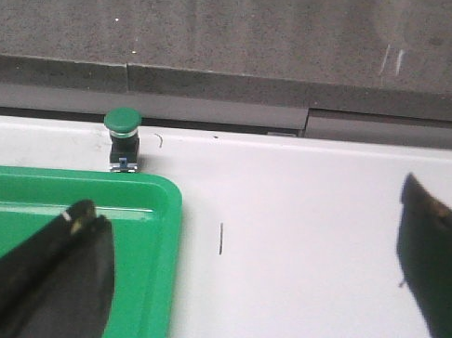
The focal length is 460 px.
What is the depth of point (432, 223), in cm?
9.7
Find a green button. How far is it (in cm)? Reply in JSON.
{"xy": [122, 120], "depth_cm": 48.4}
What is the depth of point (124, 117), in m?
0.487
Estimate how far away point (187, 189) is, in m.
0.514
